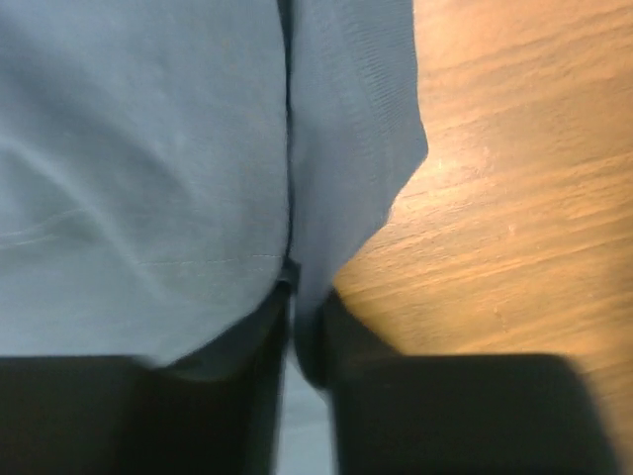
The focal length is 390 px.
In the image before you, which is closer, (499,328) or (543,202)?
(543,202)

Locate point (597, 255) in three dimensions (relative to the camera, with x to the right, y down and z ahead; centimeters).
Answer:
(12.0, 0.7, 16.6)

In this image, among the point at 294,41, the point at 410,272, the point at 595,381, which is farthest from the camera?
the point at 595,381

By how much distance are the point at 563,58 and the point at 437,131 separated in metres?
0.047

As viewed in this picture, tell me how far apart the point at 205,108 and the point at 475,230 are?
11.2cm

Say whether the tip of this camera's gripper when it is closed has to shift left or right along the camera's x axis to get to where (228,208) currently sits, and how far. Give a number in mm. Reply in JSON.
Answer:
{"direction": "left", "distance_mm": 28}

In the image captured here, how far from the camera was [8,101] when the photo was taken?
0.123m

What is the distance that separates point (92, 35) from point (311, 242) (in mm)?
96

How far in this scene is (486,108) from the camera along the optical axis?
138 millimetres

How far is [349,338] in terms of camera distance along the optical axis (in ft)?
0.303

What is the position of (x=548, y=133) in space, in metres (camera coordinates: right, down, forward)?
(0.085, -0.040, 0.143)

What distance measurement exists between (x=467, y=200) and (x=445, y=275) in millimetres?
34

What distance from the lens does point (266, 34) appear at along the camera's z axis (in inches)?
4.63

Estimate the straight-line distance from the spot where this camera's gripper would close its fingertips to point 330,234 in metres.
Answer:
0.024

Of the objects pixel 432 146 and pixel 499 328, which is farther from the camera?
pixel 499 328

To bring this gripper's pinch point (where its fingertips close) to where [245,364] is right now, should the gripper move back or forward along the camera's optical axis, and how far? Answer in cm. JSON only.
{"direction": "back", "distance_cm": 7.5}

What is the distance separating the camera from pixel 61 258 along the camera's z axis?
150 mm

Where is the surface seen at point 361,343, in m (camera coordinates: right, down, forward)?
(0.010, 0.024, 0.093)

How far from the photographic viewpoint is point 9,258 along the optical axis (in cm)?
14.8

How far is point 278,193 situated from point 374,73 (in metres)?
0.052

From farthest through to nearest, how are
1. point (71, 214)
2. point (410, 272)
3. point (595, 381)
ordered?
point (595, 381), point (410, 272), point (71, 214)

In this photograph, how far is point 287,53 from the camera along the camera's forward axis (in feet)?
0.399

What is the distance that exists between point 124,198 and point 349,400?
13.2 cm

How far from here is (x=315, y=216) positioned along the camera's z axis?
0.466ft

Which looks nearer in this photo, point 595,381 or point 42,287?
point 42,287

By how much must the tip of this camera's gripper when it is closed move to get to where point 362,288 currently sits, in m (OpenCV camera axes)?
(0.024, 0.001, 0.018)

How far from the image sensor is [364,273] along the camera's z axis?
16.4 centimetres
